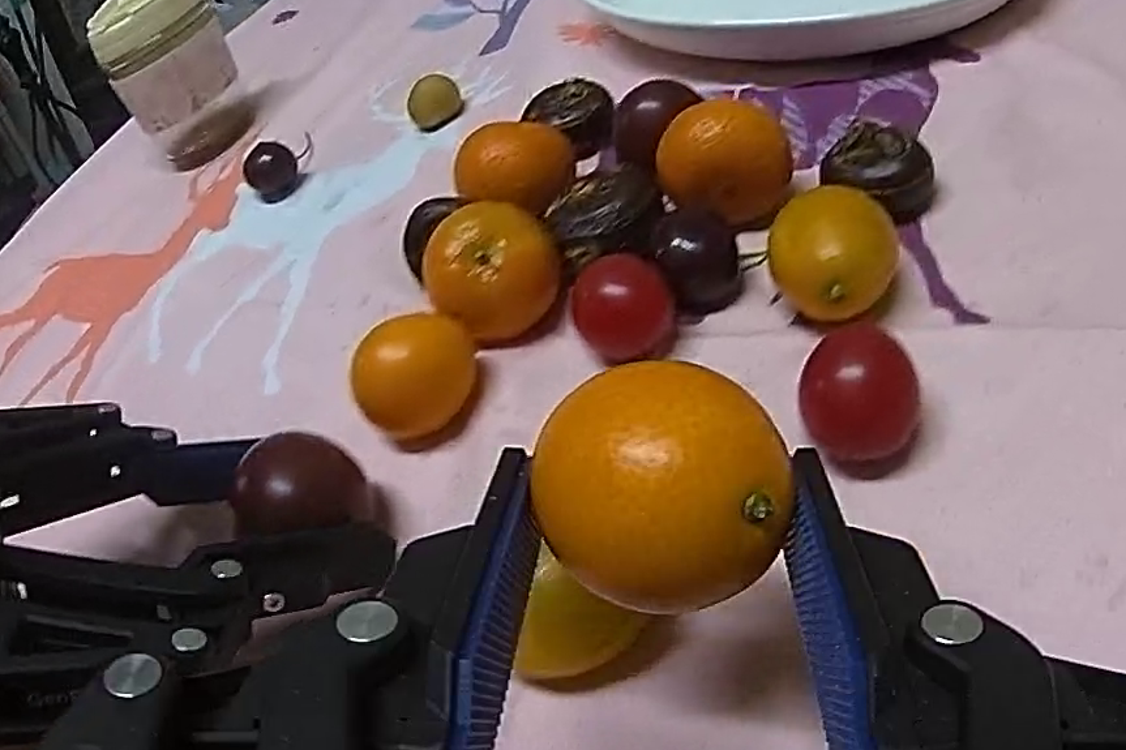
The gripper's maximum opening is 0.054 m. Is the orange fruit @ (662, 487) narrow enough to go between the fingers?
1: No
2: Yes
2: Yes

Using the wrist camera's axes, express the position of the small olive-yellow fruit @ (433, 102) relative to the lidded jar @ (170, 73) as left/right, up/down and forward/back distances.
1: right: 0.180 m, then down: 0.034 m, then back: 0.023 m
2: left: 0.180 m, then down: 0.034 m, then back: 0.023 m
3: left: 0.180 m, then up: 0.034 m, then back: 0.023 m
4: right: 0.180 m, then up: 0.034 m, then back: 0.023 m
1: right: 0.180 m, then down: 0.034 m, then back: 0.023 m

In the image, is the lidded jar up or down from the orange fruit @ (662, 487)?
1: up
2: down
1: up

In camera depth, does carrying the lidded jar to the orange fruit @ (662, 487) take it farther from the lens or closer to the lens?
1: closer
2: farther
1: closer

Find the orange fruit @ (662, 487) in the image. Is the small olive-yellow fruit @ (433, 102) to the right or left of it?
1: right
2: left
2: left

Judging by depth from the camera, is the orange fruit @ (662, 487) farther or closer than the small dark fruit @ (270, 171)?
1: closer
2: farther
1: closer

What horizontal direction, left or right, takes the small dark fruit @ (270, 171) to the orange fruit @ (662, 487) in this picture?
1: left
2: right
2: right

